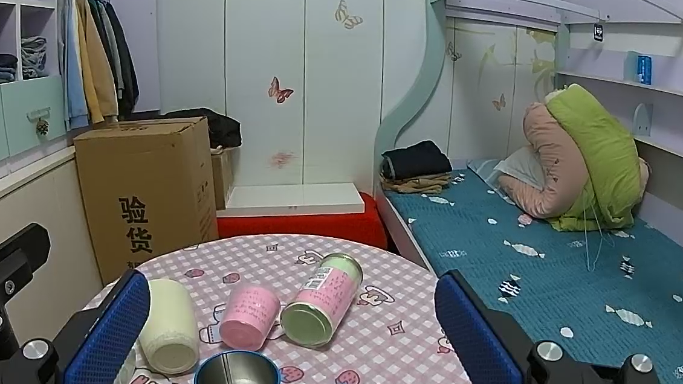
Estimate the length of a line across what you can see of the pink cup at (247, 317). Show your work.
True size ≈ 5.9 cm
Opposite edges: (225, 310), (272, 325)
Size in the image = √((272 - 225)² + (325 - 310)²) = 49 px
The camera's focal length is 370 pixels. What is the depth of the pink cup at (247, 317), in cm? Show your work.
Distance = focal length × true size / size in the image = 370 × 5.9 / 49 = 44.6 cm
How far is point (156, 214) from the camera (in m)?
1.252
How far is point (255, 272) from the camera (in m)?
0.608
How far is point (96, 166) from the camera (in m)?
1.194
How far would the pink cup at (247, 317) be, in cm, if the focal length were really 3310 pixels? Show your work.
Distance = focal length × true size / size in the image = 3310 × 5.9 / 49 = 398.6 cm
